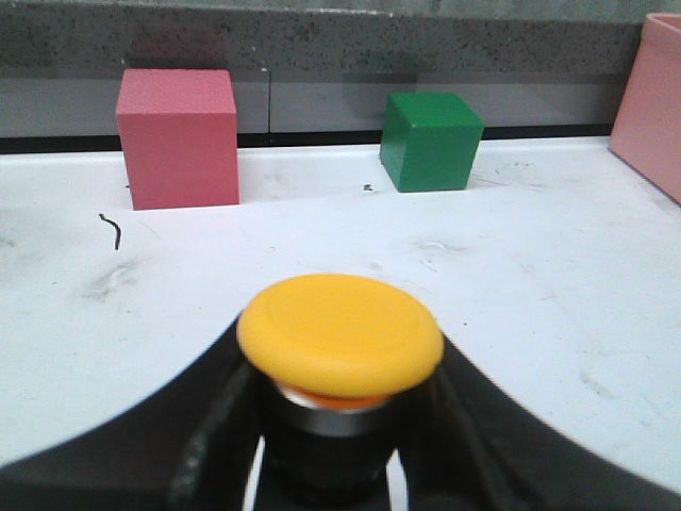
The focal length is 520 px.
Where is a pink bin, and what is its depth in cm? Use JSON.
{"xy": [646, 132], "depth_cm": 37.5}
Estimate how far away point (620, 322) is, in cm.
26.4
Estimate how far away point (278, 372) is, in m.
0.091
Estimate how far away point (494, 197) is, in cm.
34.8
